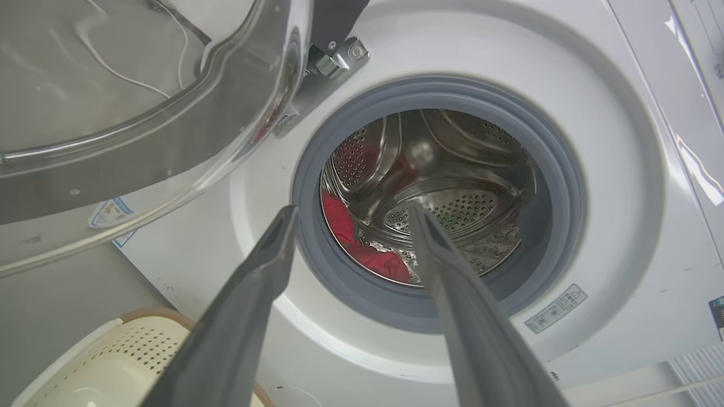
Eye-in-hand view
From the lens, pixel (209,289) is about 18 inches away.
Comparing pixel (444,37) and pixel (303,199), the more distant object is pixel (303,199).
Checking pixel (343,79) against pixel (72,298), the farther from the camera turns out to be pixel (72,298).
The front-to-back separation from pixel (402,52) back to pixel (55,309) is 4 inches.
